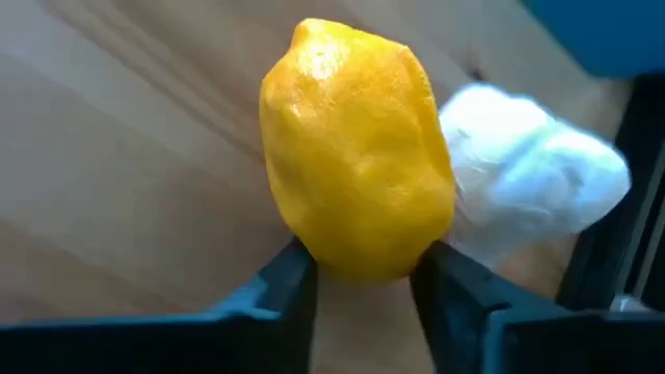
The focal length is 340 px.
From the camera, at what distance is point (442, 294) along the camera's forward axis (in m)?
0.080

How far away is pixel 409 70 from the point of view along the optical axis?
0.078m

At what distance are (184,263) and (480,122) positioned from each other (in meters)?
0.108

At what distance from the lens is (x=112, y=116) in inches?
3.98

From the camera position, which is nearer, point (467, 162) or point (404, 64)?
point (404, 64)

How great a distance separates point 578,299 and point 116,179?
0.657 ft

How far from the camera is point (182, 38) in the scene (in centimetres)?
10.9

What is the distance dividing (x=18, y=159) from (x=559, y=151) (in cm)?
15.9

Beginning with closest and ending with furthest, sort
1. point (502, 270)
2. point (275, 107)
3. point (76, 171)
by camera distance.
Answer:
point (275, 107)
point (76, 171)
point (502, 270)

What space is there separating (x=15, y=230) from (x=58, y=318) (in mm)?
27

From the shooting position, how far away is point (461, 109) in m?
0.120

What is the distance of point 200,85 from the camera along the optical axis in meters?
0.110

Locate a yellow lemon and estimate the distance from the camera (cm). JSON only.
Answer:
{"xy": [355, 145], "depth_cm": 7.3}

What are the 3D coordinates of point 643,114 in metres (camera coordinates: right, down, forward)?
(0.161, -0.039, 0.177)

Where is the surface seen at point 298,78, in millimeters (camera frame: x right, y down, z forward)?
(-9, -24, 74)

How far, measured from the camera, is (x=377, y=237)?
76 millimetres

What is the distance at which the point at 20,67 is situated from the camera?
0.094 meters

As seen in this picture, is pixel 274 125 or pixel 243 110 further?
pixel 243 110

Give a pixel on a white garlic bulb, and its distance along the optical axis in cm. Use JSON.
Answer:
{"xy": [540, 178], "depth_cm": 10.7}
